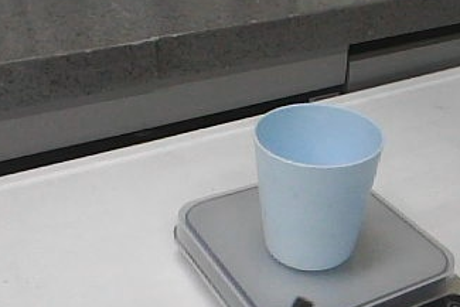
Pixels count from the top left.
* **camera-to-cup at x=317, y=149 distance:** 0.445 m.
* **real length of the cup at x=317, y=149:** 0.103 m.
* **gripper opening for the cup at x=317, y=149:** 0.065 m.
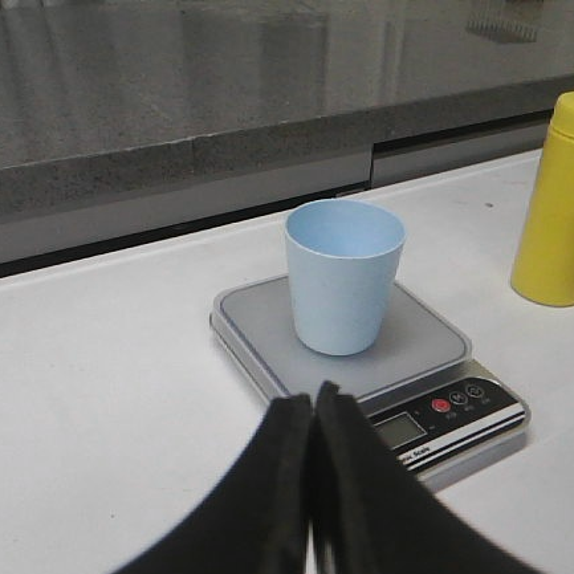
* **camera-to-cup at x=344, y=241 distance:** 0.444 m.
